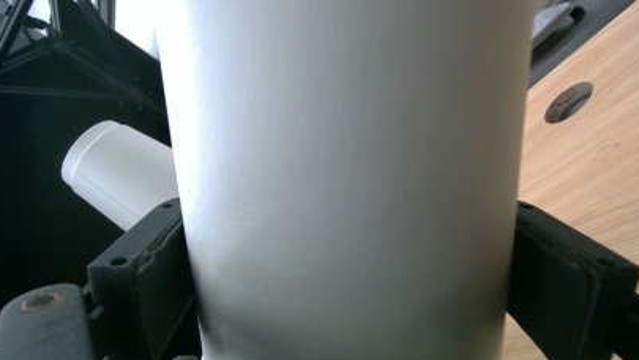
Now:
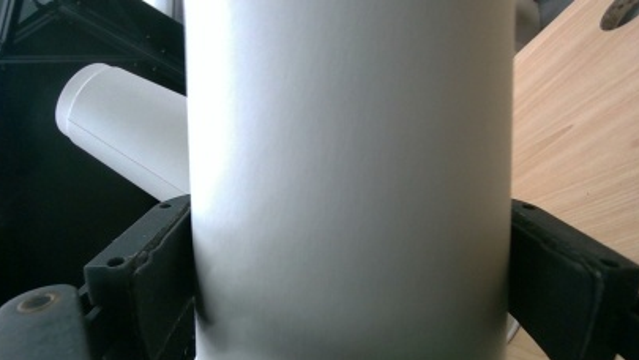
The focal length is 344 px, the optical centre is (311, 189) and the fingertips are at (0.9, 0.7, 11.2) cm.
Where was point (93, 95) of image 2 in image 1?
[102, 150]
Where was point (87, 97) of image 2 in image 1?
[96, 151]
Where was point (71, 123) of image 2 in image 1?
[77, 175]
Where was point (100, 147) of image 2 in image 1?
[100, 197]
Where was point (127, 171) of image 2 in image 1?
[124, 222]
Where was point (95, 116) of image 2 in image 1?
[101, 169]
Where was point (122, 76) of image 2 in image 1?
[130, 134]
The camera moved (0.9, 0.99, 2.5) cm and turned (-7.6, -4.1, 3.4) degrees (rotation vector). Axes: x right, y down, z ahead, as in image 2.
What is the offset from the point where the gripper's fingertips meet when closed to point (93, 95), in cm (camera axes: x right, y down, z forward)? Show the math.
Match in image 1: (102, 150)
Lens distortion: small
With the camera's turn undone = (102, 150) rotated by (7.6, 4.1, -3.4) degrees = (127, 117)
Disparity in x = 127 - 93 = 34 px
Pixels from centre = 127 - 311 = -184 px
Depth = (focal length * move right - pixels from centre * move ahead) / disparity = (344 * 0.9 - (-184) * 2.5) / 34 = (309.6 - (-460)) / 34 = 769.6 / 34 = 22.6 cm
Right of the camera ~ -14.5 cm
Down from the camera ~ -6.2 cm
From the fingertips = (right, down, depth) - fingertips = (-14.5, -6.2, 22.6) - (0.9, 0.7, 11.2) = (-15.4, -6.9, 11.4) cm
Between the fingers? no
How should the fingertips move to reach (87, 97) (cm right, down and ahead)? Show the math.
Match in image 1: (96, 151)
Lens distortion: small
With the camera's turn undone = (96, 151) rotated by (7.6, 4.1, -3.4) degrees = (122, 118)
Disparity in x = 122 - 87 = 35 px
Pixels from centre = 122 - 311 = -189 px
Depth = (focal length * move right - pixels from centre * move ahead) / disparity = (344 * 0.9 - (-189) * 2.5) / 35 = (309.6 - (-472.5)) / 35 = 782.1 / 35 = 22.3 cm
Right of the camera ~ -14.7 cm
Down from the camera ~ -6.0 cm
From the fingertips = (right, down, depth) - fingertips = (-14.7, -6.0, 22.3) - (0.9, 0.7, 11.2) = (-15.6, -6.7, 11.1) cm
Between the fingers? no
